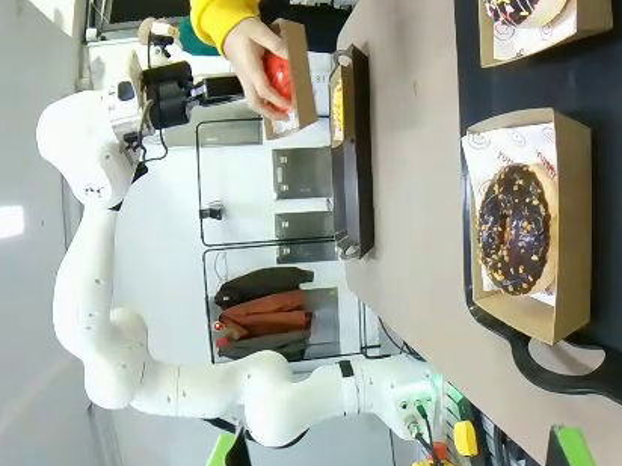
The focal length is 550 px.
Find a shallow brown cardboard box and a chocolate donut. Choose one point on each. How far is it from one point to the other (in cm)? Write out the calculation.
Shallow brown cardboard box: at (547, 323), depth ≈ 34.5 cm
Chocolate donut: at (517, 210), depth ≈ 36.7 cm
Offset across the image ≈ 7.8 cm
Depth offset = 36.7 − 34.5 = 2.2 cm
Distance = √(offset across the image² + depth offset²) = √(7.8² + 2.2²) = 8.1 cm
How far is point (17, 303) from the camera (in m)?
2.942
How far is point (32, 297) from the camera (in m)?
3.154
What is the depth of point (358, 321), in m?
4.573
